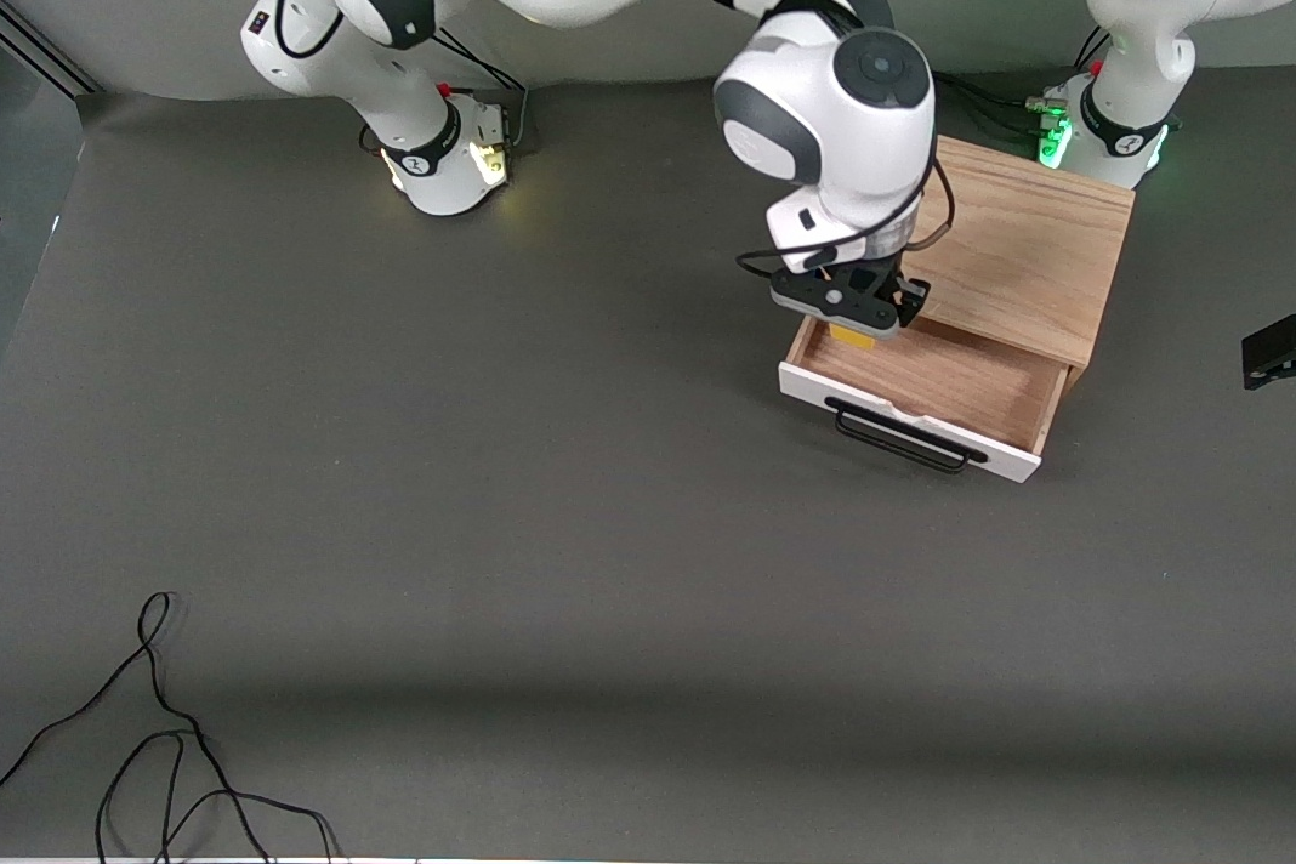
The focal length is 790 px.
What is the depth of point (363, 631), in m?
1.036
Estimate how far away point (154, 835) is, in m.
0.933
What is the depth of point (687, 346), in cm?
117.0
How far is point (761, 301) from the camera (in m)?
1.191
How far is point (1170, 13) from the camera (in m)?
0.915
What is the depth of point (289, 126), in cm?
134.7
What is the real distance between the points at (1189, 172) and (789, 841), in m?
1.137
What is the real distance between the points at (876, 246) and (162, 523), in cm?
107.1
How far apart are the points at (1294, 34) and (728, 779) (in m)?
1.417
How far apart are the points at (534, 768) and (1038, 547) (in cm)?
70.0
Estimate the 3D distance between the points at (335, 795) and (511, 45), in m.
1.131
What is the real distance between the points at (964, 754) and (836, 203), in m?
0.684
